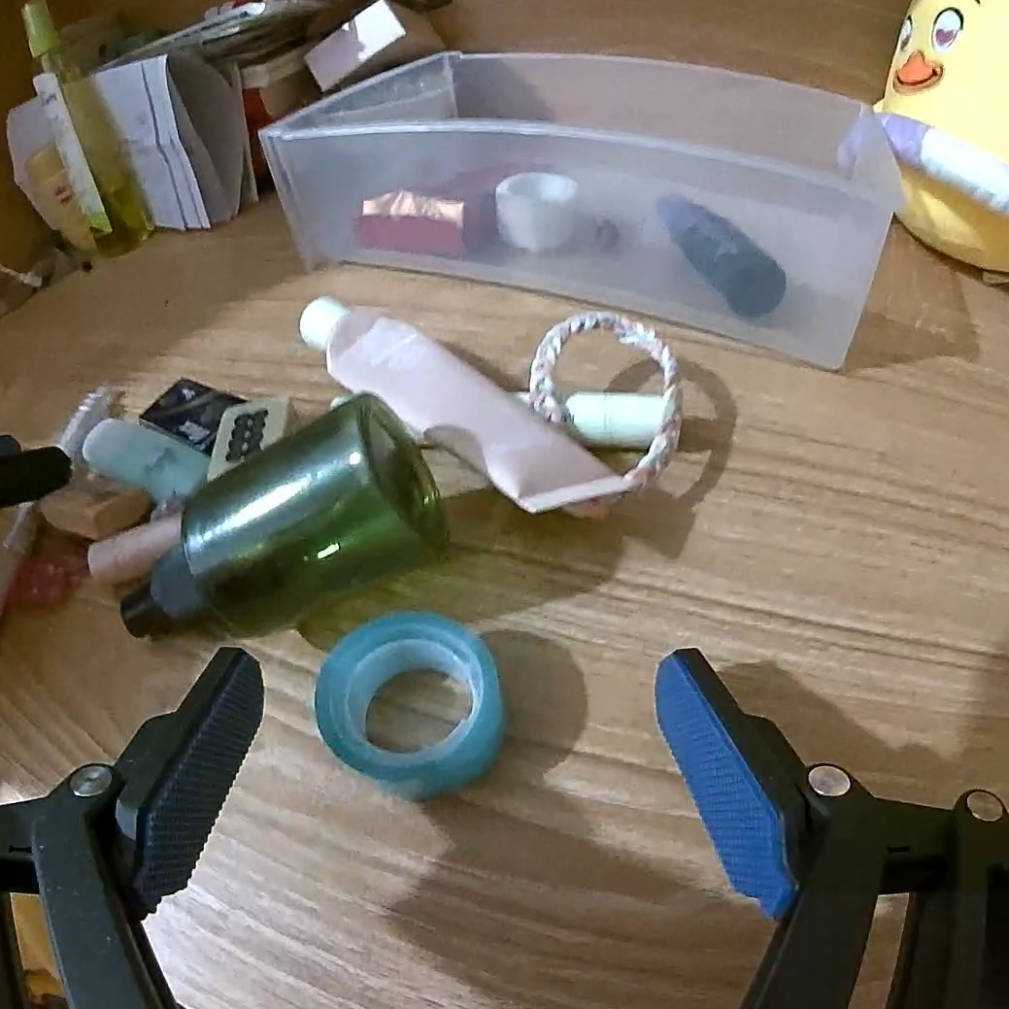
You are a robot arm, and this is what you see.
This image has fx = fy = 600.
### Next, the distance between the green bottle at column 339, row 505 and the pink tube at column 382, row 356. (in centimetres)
approximately 8.9 cm

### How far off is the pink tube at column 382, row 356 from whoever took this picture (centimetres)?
approximately 19.3 cm

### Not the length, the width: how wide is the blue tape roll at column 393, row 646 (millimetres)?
approximately 39 mm

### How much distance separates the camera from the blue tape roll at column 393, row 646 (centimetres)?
approximately 12.9 cm

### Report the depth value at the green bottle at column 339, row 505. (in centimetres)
approximately 11.8 cm

